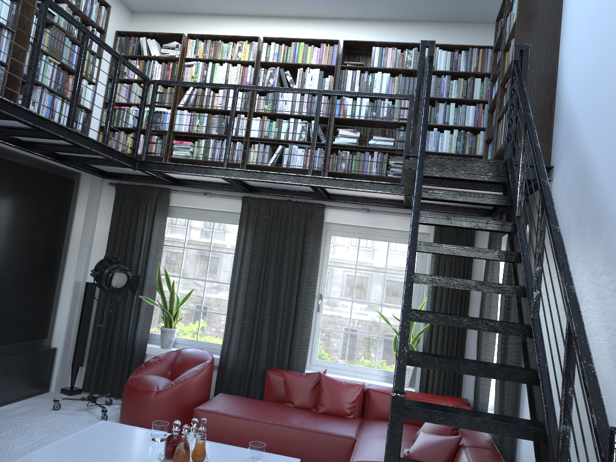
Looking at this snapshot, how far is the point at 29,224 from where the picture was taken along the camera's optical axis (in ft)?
17.5

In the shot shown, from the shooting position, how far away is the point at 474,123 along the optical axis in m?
5.39

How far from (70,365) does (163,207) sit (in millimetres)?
2090

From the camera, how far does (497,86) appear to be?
4.61m

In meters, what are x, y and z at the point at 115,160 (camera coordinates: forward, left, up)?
(4.86, 1.76, 0.45)

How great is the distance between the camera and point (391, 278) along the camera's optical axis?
225 inches

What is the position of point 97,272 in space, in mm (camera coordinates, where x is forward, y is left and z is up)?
(5324, 2100, -631)

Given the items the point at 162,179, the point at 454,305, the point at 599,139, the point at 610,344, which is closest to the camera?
the point at 610,344

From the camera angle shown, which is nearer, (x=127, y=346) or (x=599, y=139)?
(x=599, y=139)

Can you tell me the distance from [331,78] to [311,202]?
135 cm

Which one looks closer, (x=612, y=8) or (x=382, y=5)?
(x=612, y=8)

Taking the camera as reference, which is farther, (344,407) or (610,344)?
(344,407)

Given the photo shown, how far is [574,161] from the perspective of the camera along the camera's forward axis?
3.01 metres

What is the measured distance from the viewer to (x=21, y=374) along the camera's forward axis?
5348mm

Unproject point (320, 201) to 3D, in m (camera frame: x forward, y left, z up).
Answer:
(5.83, -0.13, 0.09)

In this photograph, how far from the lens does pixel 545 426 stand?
1958 mm

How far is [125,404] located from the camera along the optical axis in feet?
16.4

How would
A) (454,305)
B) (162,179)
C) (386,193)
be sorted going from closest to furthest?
(386,193), (454,305), (162,179)

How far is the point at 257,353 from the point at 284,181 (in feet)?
6.39

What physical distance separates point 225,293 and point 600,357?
4.34 meters

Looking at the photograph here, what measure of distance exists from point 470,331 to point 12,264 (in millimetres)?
4561

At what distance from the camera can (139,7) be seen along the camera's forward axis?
21.1 feet

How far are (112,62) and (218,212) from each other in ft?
7.07
